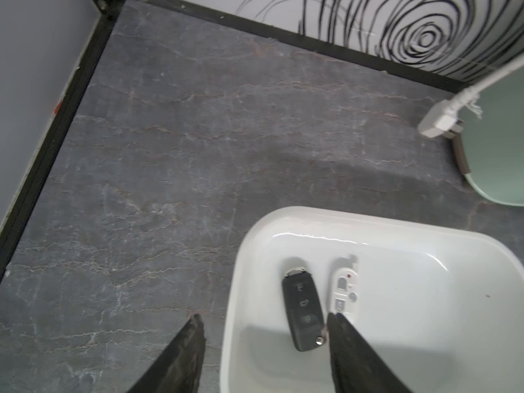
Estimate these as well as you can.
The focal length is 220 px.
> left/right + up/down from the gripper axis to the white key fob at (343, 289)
You'd move 0.081 metres right and 0.095 metres down.
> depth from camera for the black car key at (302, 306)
Roughly 0.209 metres.
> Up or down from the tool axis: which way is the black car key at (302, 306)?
You'd move down.
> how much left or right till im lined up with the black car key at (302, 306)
0.035 metres right or so.
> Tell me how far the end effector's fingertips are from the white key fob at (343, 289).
It's 0.161 metres.
